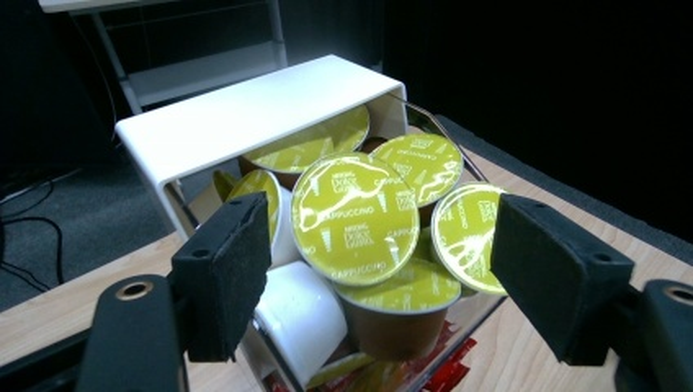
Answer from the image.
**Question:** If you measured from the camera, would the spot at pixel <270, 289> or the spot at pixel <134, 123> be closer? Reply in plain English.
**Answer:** That's the spot at pixel <270, 289>.

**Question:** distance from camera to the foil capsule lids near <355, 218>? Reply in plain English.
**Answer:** Somewhere near 137 mm.

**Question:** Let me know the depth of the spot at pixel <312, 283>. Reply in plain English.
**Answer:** 136 mm, roughly.

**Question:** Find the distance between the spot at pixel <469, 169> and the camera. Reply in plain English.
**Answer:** The spot at pixel <469, 169> sits about 181 mm away.

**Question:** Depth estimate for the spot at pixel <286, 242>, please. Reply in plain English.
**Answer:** Around 147 mm.

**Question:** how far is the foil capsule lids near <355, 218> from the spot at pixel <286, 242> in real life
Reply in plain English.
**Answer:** 32 mm

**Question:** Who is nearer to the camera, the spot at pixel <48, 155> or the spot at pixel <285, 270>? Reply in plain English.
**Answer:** The spot at pixel <285, 270> is in front.

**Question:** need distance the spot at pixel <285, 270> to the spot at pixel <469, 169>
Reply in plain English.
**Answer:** They're about 105 mm apart.

